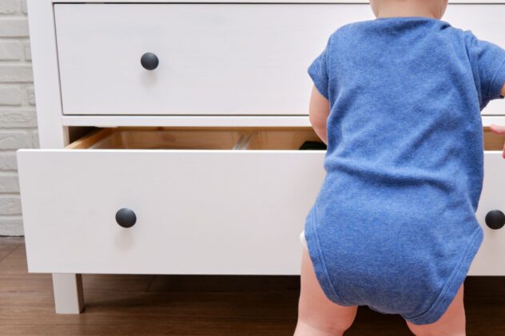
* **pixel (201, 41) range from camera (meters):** 1.8
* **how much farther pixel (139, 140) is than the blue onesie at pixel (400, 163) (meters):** 0.8
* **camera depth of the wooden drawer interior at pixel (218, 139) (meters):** 2.2
